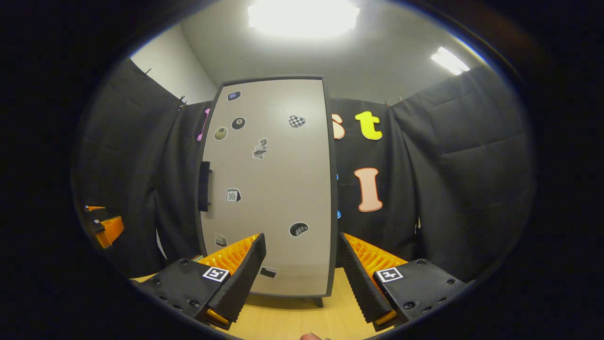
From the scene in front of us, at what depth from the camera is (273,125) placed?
1.267ft

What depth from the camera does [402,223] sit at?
28.51 inches

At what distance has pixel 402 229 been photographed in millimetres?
713

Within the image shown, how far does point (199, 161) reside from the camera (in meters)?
0.364

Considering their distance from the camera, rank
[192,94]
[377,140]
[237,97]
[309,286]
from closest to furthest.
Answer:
1. [309,286]
2. [237,97]
3. [377,140]
4. [192,94]

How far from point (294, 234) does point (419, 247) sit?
833 mm

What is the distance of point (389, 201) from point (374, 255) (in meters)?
0.905

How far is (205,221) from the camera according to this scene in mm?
335

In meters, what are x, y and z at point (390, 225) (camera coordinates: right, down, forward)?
(0.554, 0.375, 0.785)

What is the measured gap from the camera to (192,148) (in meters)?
0.878

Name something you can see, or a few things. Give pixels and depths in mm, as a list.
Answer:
- handle (204,185): 323 mm
- cabinet (269,184): 359 mm

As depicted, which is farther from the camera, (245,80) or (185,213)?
(185,213)

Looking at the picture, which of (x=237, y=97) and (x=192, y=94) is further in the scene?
(x=192, y=94)

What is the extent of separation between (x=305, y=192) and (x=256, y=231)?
16.7cm

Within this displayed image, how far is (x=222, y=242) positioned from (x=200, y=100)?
3082 millimetres

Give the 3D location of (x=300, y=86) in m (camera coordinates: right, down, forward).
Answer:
(-0.007, -0.316, 0.407)

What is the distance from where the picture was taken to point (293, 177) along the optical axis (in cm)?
36.2

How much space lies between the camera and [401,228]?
0.718m
